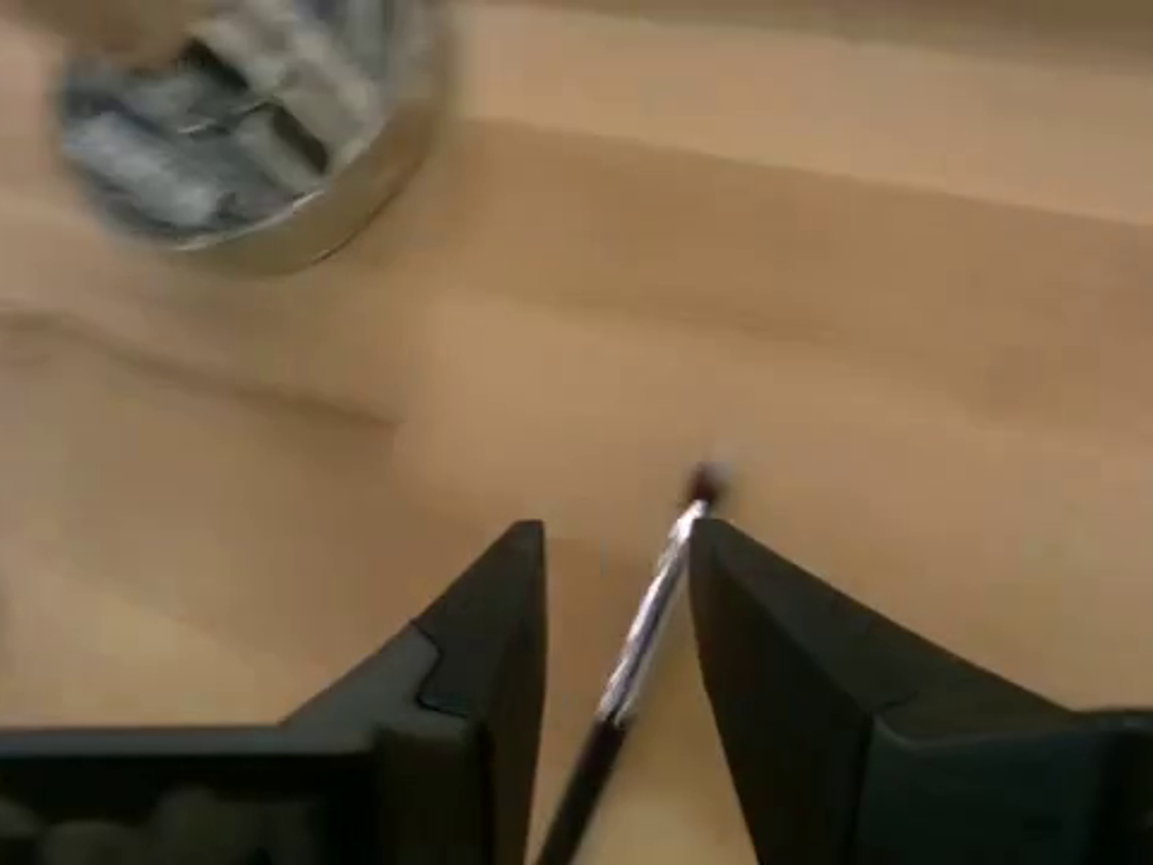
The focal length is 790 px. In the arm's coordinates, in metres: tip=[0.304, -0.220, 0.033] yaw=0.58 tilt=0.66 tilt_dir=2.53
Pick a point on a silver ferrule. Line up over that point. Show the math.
Silver ferrule: at (635, 664)
Going straight down, the gripper lands at: (676, 577)
Gap right in the image: about -0.008 m
Gap up in the image: about -0.016 m
Image right, in the arm's axes = (cos(yaw), sin(yaw)) = (cos(0.58), sin(0.58)) = (0.836, 0.548)
Image up, in the arm's axes = (-sin(yaw), cos(yaw)) = (-0.548, 0.836)
Move = gap right * image right + gap up * image up = -0.008 * (0.836, 0.548) + (-0.016) * (-0.548, 0.836) = (0.002, -0.018) m
Target = tip + move = (0.304, -0.220) + (0.002, -0.018) = (0.306, -0.238) m
Length of the move = sqrt(0.002^2 + (-0.018)^2) = 0.018 m
Already lined up (within 0.02 m)? 0.018 < 0.02, so yes
